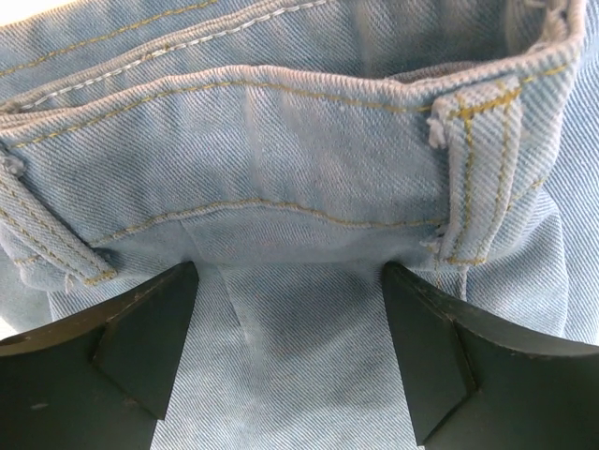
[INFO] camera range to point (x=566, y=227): 133 millimetres.
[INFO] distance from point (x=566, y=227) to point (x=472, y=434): 94 millimetres.
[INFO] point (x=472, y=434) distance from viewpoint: 77 millimetres.
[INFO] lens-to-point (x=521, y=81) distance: 84 millimetres.
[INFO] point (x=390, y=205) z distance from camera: 110 millimetres.
